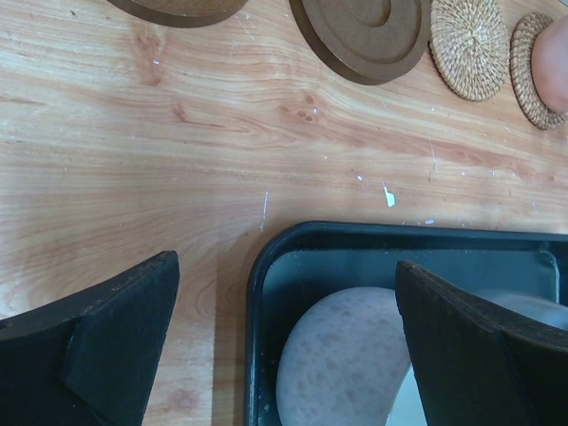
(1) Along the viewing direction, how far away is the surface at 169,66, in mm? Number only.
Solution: 183
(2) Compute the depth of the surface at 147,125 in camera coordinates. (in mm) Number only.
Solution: 178
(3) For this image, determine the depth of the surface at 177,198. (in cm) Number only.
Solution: 18.3
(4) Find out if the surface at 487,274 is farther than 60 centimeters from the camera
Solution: no
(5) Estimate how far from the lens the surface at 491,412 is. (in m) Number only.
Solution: 0.077
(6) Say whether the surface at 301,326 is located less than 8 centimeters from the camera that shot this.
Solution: no
